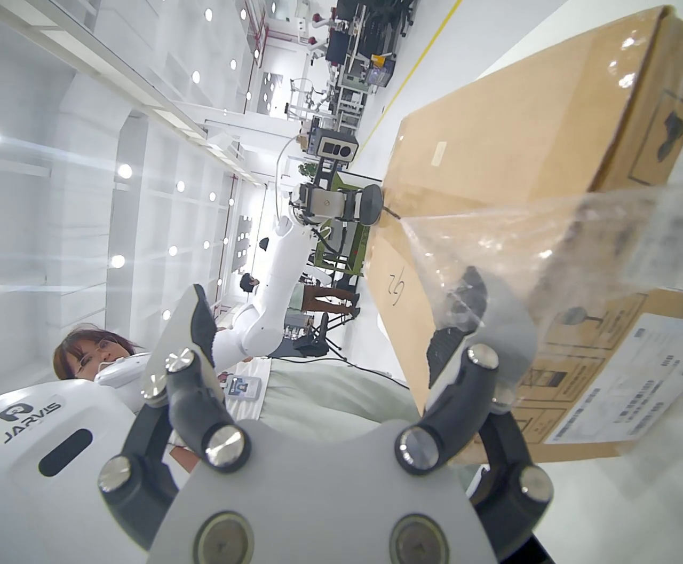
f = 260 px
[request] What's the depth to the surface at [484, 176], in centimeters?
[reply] 14.7 centimeters
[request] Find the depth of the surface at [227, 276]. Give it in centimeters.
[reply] 673.6 centimeters
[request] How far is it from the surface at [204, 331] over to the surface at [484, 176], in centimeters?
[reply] 17.0 centimeters
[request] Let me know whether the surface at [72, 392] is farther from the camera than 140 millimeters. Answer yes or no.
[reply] Yes
